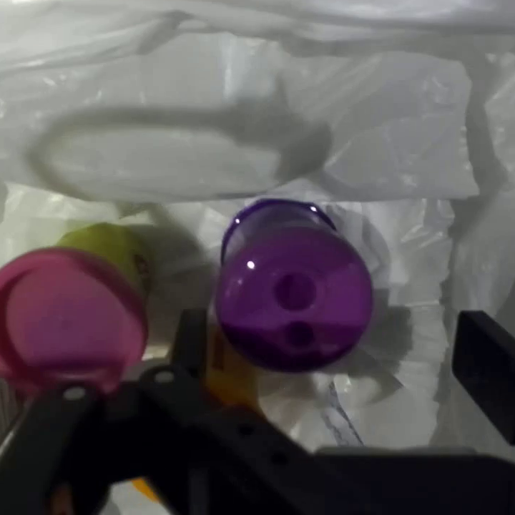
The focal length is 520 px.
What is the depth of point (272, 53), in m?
0.153
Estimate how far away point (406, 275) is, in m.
0.199
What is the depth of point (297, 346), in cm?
15.1
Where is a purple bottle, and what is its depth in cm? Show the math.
Pixel: (295, 287)
Endpoints: (220, 276), (372, 298)
Size in pixels = sqrt((372 - 220)^2 + (298 - 276)^2) = 154 px
Real size ≈ 4.3 cm
Distance from the camera = focal length * real size / size in pixels = 520 * 4.3 / 154 = 14.5 cm
